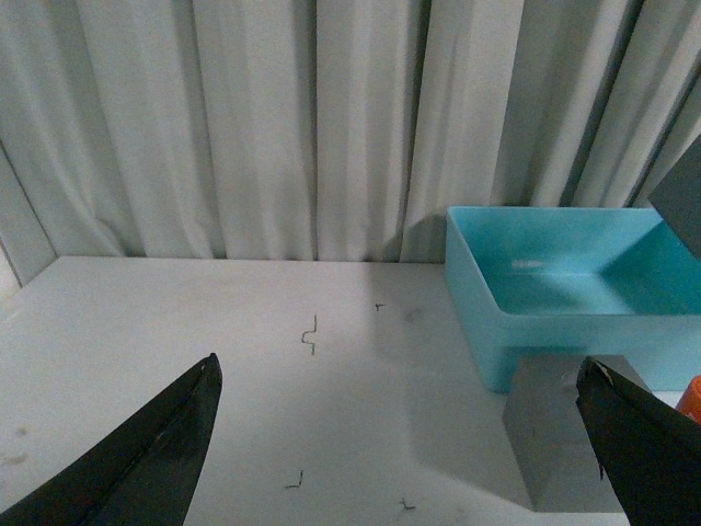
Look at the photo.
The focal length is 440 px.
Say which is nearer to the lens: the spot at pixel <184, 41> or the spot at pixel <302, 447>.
the spot at pixel <302, 447>

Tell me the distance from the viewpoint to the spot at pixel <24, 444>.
Close to 38.3 cm.

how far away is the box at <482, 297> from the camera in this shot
Around 42.7 cm.

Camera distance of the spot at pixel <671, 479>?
About 7.4 cm from the camera.

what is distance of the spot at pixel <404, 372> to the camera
I'd say 46.5 cm.

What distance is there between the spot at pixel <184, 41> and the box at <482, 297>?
Approximately 42.9 cm.

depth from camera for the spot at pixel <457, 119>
The depth is 51.6 cm.

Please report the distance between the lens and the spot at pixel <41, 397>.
Somewhere near 43.0 cm.

